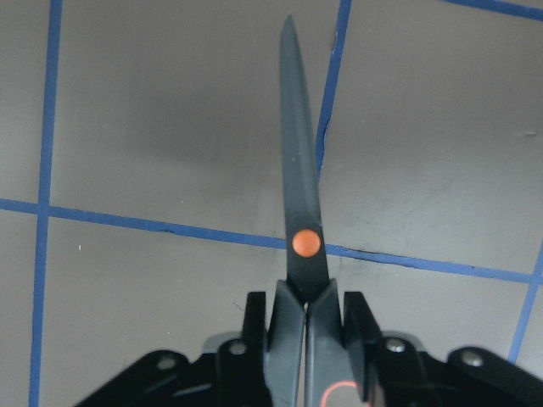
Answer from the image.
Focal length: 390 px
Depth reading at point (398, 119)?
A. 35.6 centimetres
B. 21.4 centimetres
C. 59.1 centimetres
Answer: A
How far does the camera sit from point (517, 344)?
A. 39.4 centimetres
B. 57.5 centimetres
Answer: A
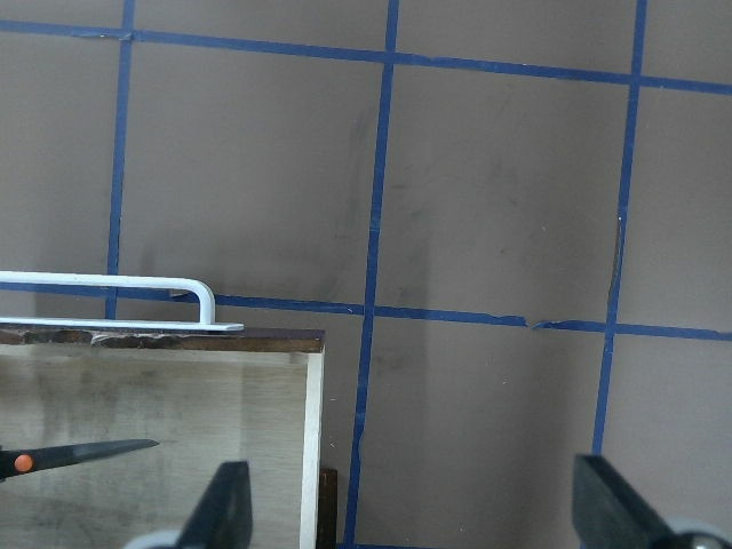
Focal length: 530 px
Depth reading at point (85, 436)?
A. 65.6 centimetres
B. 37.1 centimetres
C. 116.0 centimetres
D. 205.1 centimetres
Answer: B
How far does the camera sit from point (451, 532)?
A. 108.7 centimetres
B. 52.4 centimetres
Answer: B
